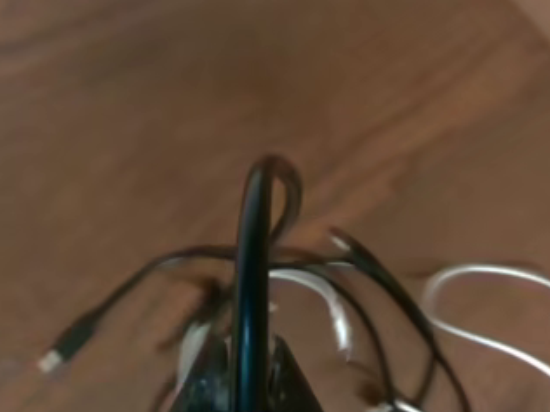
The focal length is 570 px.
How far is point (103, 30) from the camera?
1.460ft

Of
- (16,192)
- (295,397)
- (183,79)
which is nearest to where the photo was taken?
(295,397)

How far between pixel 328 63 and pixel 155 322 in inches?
9.27

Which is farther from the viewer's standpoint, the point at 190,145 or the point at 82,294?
the point at 190,145

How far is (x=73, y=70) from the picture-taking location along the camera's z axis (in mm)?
433

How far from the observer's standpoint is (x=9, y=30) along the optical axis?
0.441 meters

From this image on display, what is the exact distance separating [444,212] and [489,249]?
1.54 inches

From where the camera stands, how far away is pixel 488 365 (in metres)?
0.384

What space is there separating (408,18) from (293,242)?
0.685ft

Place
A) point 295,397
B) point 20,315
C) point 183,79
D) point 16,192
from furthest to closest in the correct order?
point 183,79 → point 16,192 → point 20,315 → point 295,397

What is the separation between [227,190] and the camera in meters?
0.410

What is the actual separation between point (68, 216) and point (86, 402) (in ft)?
0.423

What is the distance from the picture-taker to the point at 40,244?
1.288 feet

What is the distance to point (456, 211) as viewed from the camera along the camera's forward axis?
413 millimetres

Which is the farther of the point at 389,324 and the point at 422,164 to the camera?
the point at 422,164

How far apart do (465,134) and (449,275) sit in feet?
0.355

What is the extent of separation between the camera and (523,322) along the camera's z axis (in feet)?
1.290

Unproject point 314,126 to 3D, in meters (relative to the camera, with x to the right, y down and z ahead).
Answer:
(0.029, -0.061, 0.428)

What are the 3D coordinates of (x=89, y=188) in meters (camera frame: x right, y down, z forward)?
(-0.136, -0.013, 0.406)

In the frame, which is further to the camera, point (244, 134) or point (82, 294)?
point (244, 134)

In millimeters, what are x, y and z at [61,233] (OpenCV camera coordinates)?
(-153, 20, 395)

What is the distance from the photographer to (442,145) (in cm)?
42.8

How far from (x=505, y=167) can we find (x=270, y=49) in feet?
0.649
